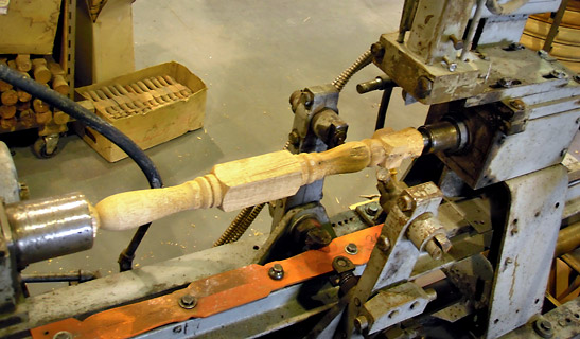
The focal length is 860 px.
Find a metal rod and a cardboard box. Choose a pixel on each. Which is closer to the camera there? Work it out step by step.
Metal rod: at (59, 277), depth ≈ 199.1 cm
Cardboard box: at (153, 119), depth ≈ 288.5 cm
Comparison: 199.1 < 288.5
Closer to the camera: metal rod
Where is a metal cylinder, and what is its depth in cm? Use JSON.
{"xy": [51, 228], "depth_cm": 142.9}
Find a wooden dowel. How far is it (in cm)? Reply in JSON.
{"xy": [258, 179], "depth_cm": 160.7}
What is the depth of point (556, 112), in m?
1.888
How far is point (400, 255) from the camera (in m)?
1.752
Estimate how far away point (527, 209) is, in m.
1.985
